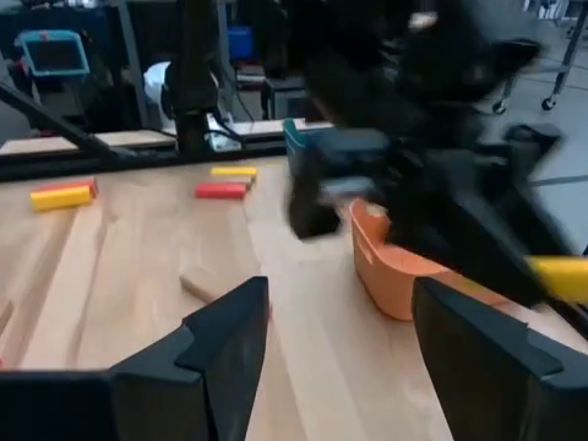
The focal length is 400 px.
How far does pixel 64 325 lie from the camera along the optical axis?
0.401 m

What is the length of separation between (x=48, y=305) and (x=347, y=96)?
1.252ft

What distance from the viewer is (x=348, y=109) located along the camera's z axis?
0.786 ft

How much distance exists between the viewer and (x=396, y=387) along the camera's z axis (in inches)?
13.46

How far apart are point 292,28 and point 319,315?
27.3 centimetres

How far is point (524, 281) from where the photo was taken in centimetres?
16.7

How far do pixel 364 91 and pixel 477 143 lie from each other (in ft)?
0.235

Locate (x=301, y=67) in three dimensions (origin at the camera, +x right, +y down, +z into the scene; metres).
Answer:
(0.006, -0.105, 0.271)

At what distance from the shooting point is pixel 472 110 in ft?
0.713

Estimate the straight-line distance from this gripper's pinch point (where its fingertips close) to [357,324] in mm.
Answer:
311

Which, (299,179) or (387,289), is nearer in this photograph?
(299,179)

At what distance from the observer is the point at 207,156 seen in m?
0.711

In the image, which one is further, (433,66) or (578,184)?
(578,184)

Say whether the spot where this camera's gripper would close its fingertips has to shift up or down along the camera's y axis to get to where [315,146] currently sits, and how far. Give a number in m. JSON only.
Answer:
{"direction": "up", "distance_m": 0.049}

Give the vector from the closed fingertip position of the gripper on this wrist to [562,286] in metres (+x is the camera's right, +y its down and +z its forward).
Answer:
(0.095, 0.008, 0.048)

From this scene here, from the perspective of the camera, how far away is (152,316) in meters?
0.412

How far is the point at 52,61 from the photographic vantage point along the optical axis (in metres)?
2.250

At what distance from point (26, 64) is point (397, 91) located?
271.3 centimetres

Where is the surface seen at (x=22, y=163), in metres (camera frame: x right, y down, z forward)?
(-0.448, -0.094, 0.664)

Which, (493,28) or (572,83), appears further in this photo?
(572,83)

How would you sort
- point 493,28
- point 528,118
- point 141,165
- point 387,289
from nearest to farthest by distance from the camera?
point 493,28 < point 387,289 < point 141,165 < point 528,118

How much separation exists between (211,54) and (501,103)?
143.65 inches

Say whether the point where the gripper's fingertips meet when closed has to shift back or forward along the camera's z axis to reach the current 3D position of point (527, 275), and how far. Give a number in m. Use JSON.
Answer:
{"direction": "forward", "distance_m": 0.057}

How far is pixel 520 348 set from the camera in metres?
0.065

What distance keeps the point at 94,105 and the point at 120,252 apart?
2.580 meters

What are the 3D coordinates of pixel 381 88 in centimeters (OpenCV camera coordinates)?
(5.0, -7.6, 22.6)

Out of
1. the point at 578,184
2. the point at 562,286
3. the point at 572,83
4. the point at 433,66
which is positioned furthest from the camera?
the point at 572,83
